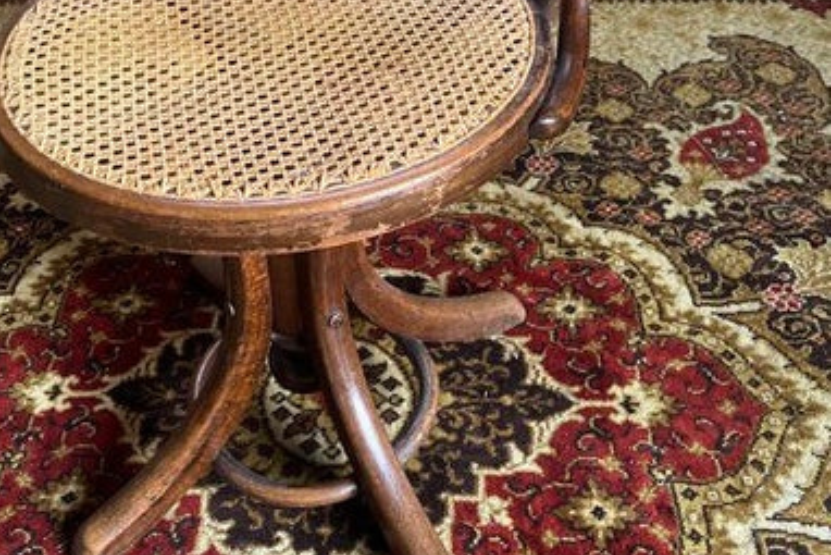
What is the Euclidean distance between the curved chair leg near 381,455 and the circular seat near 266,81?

I'd say 0.3m.

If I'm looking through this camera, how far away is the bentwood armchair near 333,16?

1.2m from the camera.

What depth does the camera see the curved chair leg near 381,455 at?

1.3m from the camera.

